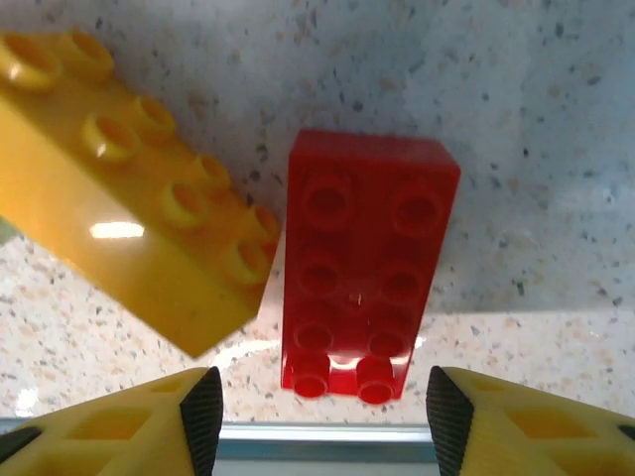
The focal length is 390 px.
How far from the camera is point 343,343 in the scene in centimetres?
9.1

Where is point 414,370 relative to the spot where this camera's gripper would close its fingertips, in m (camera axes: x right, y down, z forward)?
(0.028, 0.006, 0.028)

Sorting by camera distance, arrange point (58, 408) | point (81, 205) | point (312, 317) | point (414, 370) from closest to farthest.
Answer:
point (81, 205) → point (312, 317) → point (414, 370) → point (58, 408)

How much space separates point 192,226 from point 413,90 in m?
0.05

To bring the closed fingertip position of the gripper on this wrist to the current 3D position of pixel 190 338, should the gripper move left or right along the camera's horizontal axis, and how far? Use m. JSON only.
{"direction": "left", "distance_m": 0.027}

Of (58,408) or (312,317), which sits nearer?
(312,317)

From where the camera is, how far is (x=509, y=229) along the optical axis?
0.10 meters

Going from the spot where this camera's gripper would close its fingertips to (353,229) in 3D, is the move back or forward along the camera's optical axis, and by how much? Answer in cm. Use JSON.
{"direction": "back", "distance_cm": 1.8}

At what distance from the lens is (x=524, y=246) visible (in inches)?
3.83

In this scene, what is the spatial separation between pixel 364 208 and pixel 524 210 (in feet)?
0.15

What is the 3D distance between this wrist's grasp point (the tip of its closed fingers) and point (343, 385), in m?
0.007

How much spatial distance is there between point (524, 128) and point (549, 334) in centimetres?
6.2

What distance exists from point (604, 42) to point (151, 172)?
0.295ft

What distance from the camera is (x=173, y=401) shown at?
0.07 metres

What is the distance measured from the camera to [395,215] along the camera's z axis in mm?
72

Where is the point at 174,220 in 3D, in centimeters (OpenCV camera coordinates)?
(-2.6, -0.4, 6.8)

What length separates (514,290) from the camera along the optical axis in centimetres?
10.4

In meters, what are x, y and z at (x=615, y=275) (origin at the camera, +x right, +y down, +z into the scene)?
(0.077, 0.009, 0.100)

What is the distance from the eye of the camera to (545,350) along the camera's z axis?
11.4 cm

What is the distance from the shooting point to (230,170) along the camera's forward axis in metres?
0.09

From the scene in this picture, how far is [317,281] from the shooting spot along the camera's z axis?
0.08m

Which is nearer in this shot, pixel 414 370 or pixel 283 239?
pixel 283 239

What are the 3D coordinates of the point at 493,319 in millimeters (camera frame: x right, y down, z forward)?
(49, 22, 109)

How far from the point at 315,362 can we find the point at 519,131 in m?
0.07

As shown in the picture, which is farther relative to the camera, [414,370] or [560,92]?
[414,370]

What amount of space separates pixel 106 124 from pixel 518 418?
3.49 inches

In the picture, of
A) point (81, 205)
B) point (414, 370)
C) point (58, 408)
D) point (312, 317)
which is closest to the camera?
point (81, 205)
